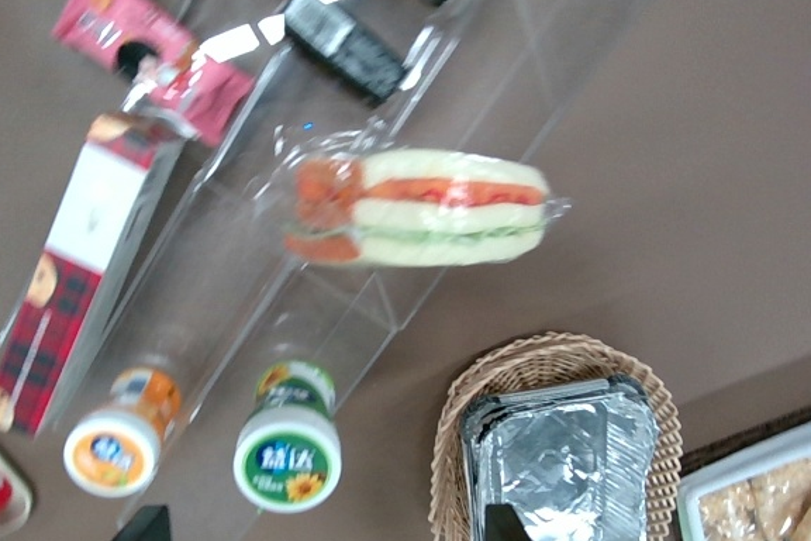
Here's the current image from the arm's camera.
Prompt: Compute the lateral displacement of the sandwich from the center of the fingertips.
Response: right by 2 cm

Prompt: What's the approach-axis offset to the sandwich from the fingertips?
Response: ~8 cm

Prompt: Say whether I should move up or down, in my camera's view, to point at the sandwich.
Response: up

